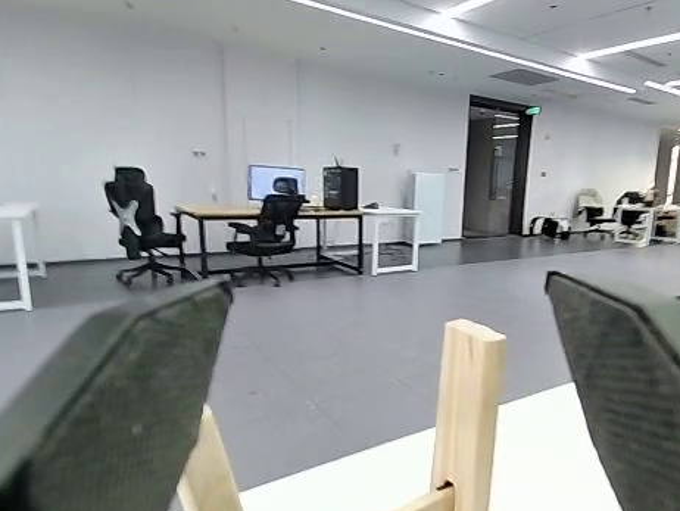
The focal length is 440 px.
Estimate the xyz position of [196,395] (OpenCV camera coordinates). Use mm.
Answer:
(-26, 26, 82)

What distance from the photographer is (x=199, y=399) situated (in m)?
0.083

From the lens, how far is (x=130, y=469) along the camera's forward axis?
0.064m

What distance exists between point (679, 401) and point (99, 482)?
0.248 ft

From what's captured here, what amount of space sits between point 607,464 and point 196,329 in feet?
0.248

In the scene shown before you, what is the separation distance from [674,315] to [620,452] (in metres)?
0.024

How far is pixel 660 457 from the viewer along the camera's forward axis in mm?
59

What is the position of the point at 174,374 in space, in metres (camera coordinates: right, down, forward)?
(-0.028, 0.020, 0.075)

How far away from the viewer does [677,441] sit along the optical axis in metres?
0.056

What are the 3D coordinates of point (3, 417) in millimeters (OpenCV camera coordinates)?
(-39, 19, 53)

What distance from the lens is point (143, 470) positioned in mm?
66

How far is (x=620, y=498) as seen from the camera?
70 mm

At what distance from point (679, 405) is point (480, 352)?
0.480 feet

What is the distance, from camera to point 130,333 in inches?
2.55

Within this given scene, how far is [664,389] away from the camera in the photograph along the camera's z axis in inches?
2.30

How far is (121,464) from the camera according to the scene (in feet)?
0.202
